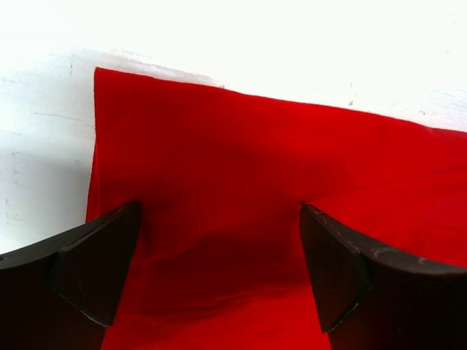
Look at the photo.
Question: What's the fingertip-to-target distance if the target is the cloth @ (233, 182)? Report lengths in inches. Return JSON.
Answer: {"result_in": 0.7}

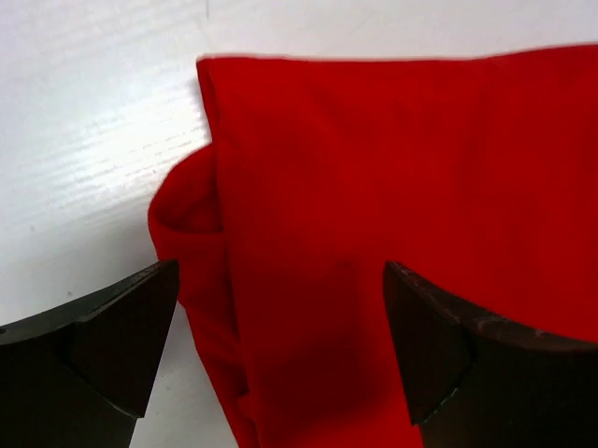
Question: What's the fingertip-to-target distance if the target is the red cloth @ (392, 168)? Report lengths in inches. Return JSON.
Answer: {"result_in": 3.1}

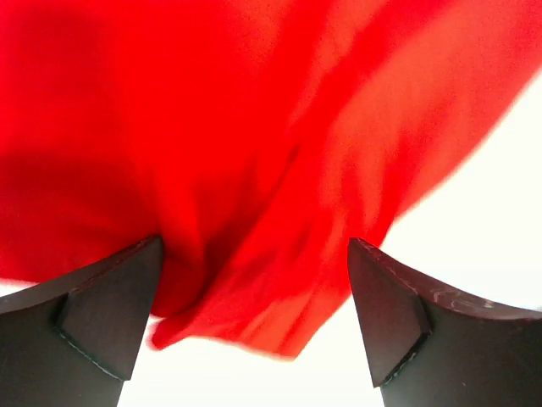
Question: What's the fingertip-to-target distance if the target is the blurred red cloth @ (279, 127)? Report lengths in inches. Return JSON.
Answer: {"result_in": 2.1}

